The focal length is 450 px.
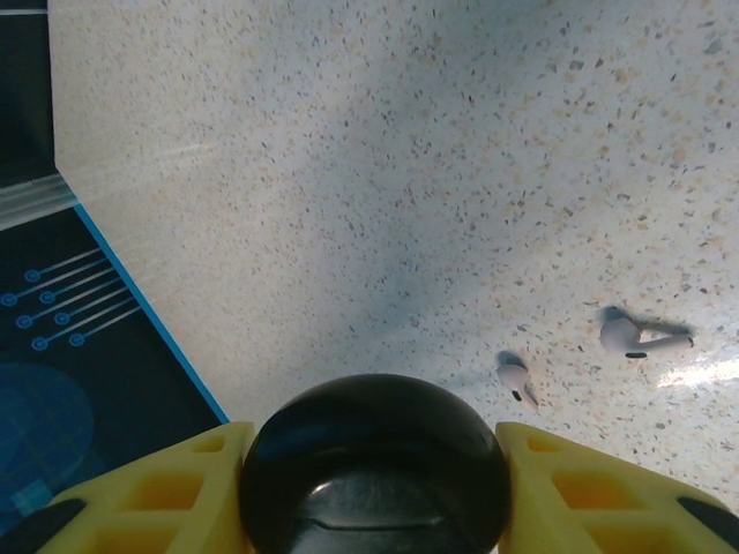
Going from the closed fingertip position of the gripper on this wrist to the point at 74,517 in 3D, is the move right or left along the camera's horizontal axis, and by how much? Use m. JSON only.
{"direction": "left", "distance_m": 0.041}

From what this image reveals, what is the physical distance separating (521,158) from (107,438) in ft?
2.19

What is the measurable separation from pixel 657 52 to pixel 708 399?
0.14 metres

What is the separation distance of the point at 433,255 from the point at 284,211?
0.410 ft

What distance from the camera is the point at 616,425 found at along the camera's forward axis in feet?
0.73

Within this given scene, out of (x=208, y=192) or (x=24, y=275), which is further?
(x=24, y=275)

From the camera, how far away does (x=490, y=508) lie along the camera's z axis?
0.236 feet

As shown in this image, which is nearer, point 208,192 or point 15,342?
point 208,192

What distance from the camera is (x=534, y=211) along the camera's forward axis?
0.20 m

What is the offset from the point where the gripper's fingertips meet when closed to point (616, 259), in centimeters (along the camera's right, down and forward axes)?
(9.9, -4.4, 9.2)

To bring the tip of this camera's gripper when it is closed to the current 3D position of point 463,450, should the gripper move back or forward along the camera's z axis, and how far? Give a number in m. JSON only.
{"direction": "back", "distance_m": 0.022}

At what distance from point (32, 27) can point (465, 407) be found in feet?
1.87

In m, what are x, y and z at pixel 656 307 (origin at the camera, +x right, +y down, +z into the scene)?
(0.116, 0.011, 0.183)

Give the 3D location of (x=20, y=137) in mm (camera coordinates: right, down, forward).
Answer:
(-441, -181, 562)

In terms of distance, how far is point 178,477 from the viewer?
0.07 meters

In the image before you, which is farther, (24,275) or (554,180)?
(24,275)

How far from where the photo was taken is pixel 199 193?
391mm

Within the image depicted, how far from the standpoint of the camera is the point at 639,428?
21.4 cm

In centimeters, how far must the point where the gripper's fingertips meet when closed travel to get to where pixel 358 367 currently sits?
26.1

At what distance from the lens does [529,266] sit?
0.21m

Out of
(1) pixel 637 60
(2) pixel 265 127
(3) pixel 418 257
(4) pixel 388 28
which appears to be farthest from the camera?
(2) pixel 265 127

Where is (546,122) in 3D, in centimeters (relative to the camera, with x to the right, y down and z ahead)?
(7.0, -6.3, 17.9)

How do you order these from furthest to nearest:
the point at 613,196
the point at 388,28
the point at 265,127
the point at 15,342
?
the point at 15,342 > the point at 265,127 > the point at 388,28 > the point at 613,196

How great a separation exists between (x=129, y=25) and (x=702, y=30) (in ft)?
1.23

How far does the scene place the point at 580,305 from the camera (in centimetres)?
20.5

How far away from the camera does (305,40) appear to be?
23.9cm

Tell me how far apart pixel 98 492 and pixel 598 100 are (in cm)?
18.4
